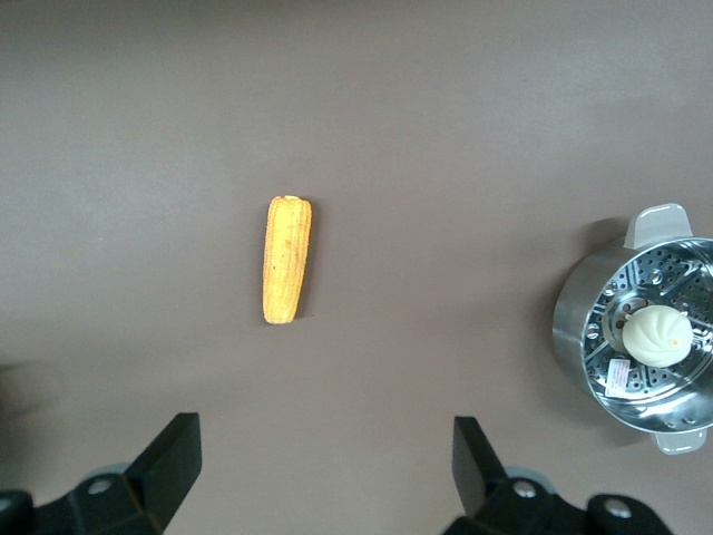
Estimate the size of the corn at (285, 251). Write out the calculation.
Actual size ≈ 15.4 cm
Edges: (279, 323), (291, 196)
Size in the image = √((291 − 279)² + (323 − 196)²) = 128 px
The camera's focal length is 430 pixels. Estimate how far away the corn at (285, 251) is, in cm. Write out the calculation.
Depth = focal length × actual size / size in the image = 430 × 15.4 / 128 = 51.7 cm
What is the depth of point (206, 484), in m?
0.600
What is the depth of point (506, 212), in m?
0.549
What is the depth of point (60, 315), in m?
0.557
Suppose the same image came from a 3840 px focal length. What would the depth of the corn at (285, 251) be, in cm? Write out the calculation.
Depth = focal length × actual size / size in the image = 3840 × 15.4 / 128 = 462.0 cm
